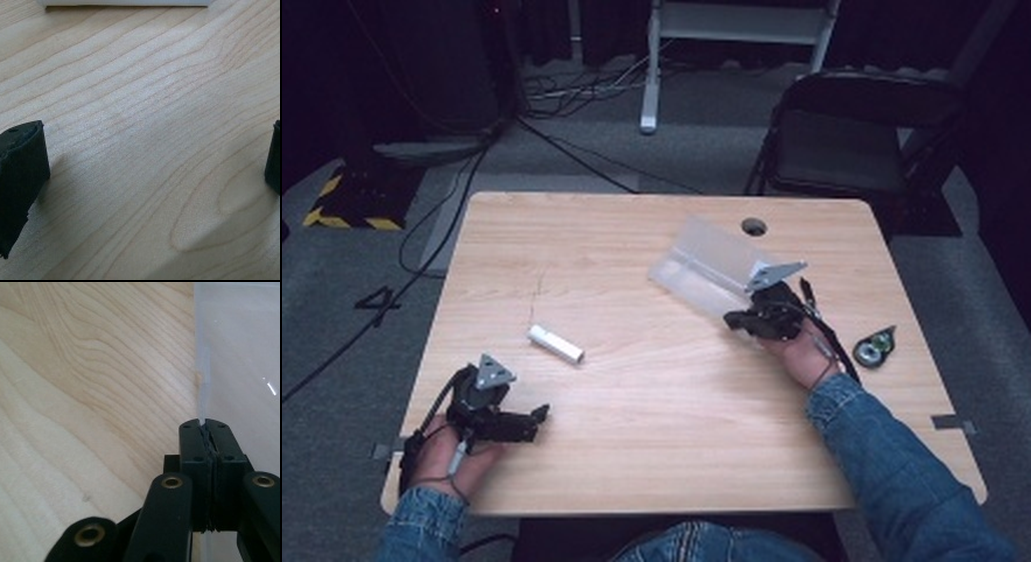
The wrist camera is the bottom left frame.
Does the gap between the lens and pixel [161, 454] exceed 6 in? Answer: nope
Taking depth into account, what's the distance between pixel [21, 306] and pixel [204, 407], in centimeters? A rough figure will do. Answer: That's roughly 14 cm.
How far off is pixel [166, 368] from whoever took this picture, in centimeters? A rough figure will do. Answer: 14 cm.
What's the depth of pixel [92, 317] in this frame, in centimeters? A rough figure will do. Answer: Pixel [92, 317] sits about 17 cm away.
